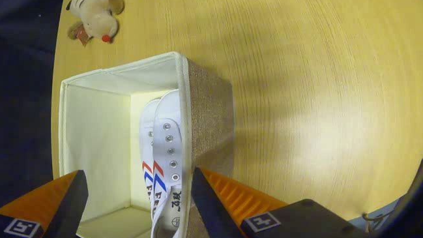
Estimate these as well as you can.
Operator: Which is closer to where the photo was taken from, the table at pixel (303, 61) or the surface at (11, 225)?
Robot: surface at (11, 225)
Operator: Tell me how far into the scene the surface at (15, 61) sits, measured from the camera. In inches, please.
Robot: 25.1
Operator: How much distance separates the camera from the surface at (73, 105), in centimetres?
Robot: 26.1
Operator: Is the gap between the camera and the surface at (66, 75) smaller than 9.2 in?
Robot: No
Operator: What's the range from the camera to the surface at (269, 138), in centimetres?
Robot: 32.0
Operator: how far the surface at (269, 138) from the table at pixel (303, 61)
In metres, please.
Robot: 0.138
